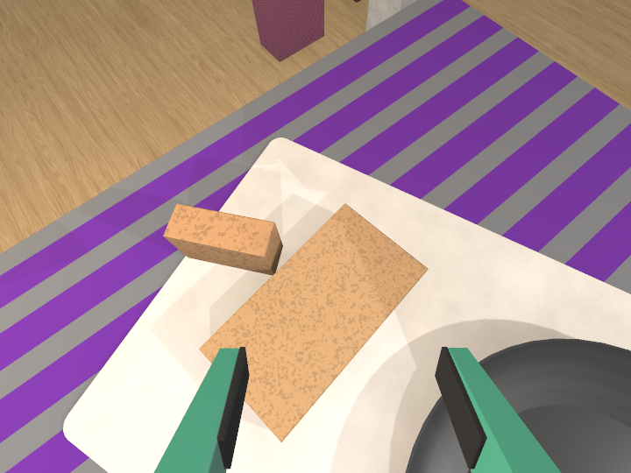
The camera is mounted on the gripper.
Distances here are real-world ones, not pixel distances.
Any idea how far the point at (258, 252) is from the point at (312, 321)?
around 58mm
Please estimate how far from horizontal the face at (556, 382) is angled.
around 20 deg
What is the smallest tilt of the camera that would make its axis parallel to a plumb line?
around 22 deg
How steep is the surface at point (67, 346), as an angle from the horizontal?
around 0 deg
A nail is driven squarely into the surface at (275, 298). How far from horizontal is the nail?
around 90 deg
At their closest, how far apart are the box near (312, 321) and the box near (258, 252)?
around 6mm
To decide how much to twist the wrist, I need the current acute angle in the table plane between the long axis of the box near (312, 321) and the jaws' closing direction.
around 47 deg
